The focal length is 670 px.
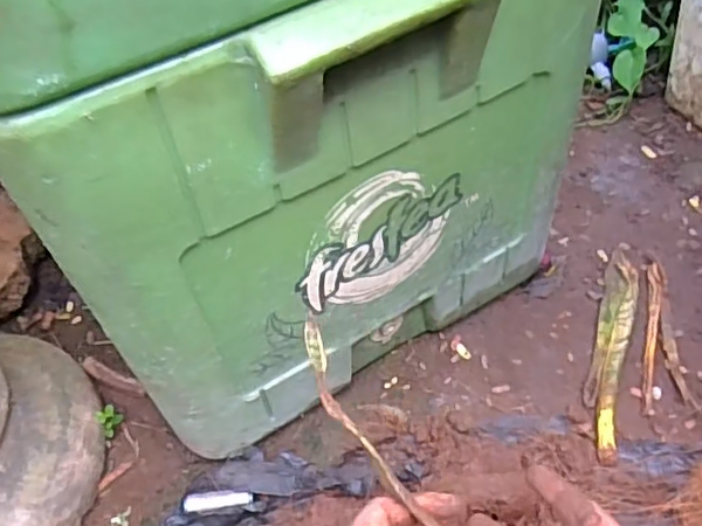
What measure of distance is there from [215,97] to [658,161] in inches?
26.11

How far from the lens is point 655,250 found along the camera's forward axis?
753 millimetres

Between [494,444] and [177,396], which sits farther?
[494,444]

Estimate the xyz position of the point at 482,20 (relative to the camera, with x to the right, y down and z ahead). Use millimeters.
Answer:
(81, -150, 414)

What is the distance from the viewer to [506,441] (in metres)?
0.607

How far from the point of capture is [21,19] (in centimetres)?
28.9

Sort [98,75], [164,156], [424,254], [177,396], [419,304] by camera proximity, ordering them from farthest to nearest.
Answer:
[419,304] > [424,254] > [177,396] > [164,156] > [98,75]

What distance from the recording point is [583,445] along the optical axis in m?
0.590

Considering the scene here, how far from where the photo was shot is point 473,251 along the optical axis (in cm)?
62.5

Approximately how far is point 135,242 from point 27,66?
0.123 metres

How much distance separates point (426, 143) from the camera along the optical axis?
19.11 inches

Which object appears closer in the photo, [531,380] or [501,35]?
[501,35]

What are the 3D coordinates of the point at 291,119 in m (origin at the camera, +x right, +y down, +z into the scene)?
(-0.034, -0.082, 0.382)

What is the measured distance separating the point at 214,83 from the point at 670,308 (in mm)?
543

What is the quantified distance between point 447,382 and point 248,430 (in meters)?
0.201

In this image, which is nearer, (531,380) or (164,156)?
(164,156)

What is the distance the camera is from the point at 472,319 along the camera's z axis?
71.2cm

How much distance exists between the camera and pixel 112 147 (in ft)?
1.137

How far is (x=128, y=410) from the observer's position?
0.682m

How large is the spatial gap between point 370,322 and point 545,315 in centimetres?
21.6

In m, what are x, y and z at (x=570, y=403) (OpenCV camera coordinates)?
(0.207, 0.133, 0.634)

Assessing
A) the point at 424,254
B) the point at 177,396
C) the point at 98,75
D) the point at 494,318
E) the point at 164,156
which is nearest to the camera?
the point at 98,75
